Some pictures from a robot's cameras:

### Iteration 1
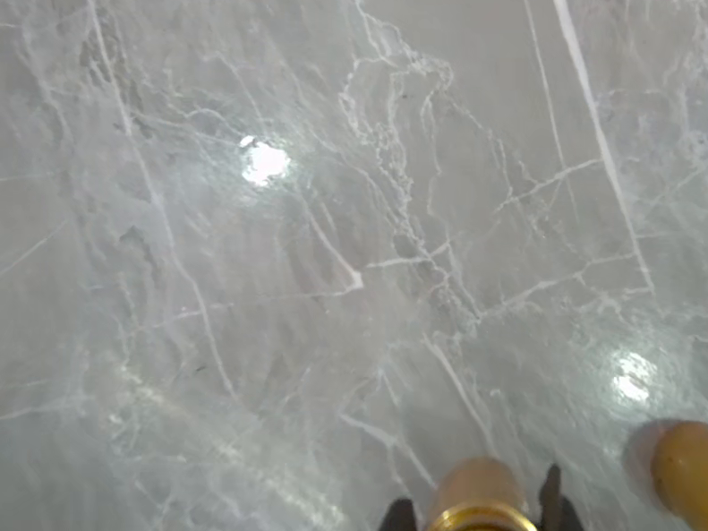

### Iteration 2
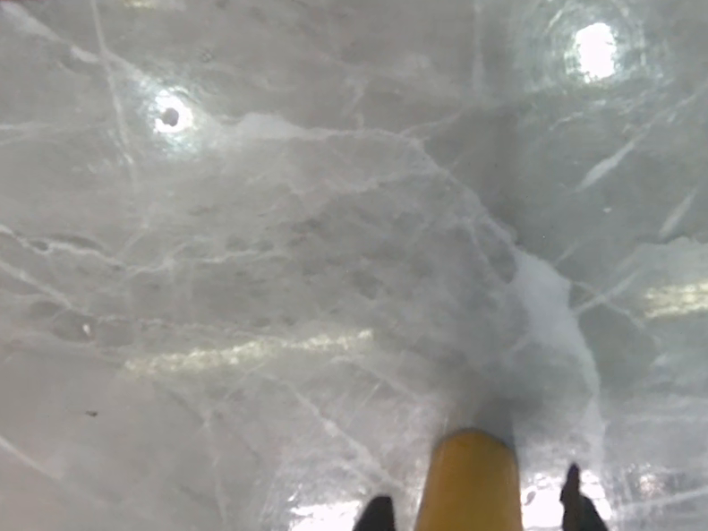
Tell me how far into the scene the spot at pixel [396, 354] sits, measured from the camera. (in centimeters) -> 12.0
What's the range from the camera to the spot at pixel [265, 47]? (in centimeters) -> 11.1
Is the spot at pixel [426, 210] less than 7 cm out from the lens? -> No
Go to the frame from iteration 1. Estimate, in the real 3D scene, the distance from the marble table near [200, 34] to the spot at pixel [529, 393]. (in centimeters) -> 11.7
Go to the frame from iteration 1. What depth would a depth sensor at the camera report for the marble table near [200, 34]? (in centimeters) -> 16.1
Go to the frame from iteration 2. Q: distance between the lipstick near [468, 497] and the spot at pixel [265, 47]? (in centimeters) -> 8.1
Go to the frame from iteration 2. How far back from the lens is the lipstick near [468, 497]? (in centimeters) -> 10.1
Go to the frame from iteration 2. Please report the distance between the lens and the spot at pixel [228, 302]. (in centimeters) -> 12.6
